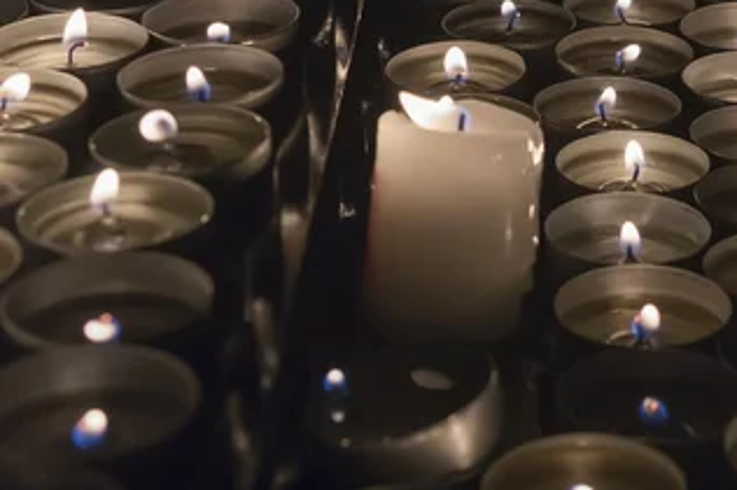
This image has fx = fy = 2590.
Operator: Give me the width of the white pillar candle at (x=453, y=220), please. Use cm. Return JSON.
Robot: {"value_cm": 3.7}
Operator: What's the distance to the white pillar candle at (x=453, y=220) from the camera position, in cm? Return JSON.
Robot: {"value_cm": 57.7}
